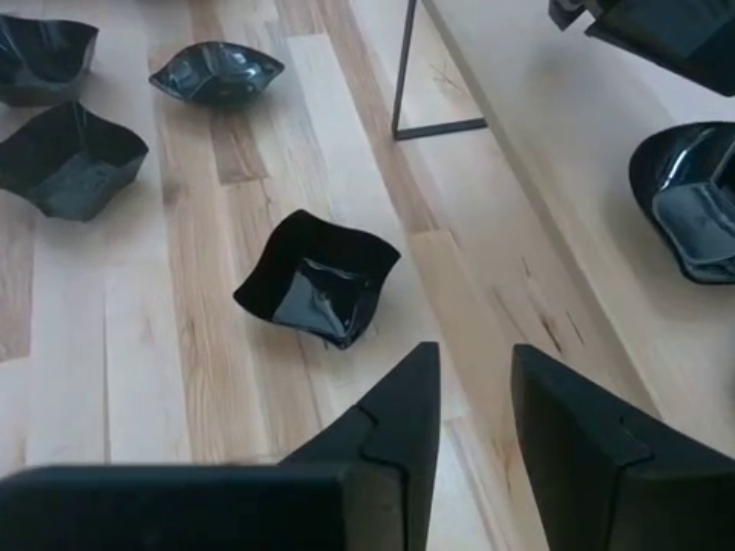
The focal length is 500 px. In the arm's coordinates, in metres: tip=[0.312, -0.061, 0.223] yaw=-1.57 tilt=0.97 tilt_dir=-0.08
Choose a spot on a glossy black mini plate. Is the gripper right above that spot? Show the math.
Glossy black mini plate: pixel (219, 74)
Going straight down, the gripper lands at: (398, 525)
Gap right in the image ≈ -0.173 m
Gap up in the image ≈ 0.342 m
Image right, in the arm's axes = (cos(yaw), sin(yaw)) = (cos(-1.57), sin(-1.57)) = (0.001, -1.000)
Image up, in the arm's axes = (-sin(yaw), cos(yaw)) = (1.000, 0.001)
Move = gap right · image right + gap up · image up = -0.173 · (0.001, -1.000) + 0.342 · (1.000, 0.001) = (0.342, 0.173) m
Target = tip + move = (0.312, -0.061) + (0.342, 0.173) = (0.654, 0.112) m
Length of the move = √(0.342² + 0.173²) = 0.383 m
Lined up (within 0.02 m)? 0.383 ≥ 0.02, so no
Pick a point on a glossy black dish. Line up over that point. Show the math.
Glossy black dish: pixel (66, 163)
Going straight down, the gripper lands at: (398, 525)
Gap right in the image ≈ -0.267 m
Gap up in the image ≈ 0.240 m
Image right, in the arm's axes = (cos(yaw), sin(yaw)) = (cos(-1.57), sin(-1.57)) = (0.001, -1.000)
Image up, in the arm's axes = (-sin(yaw), cos(yaw)) = (1.000, 0.001)
Move = gap right · image right + gap up · image up = -0.267 · (0.001, -1.000) + 0.240 · (1.000, 0.001) = (0.240, 0.267) m
Target = tip + move = (0.312, -0.061) + (0.240, 0.267) = (0.552, 0.206) m
Length of the move = √(0.240² + 0.267²) = 0.359 m
Lined up before moving (within 0.02 m)? 0.359 ≥ 0.02, so no
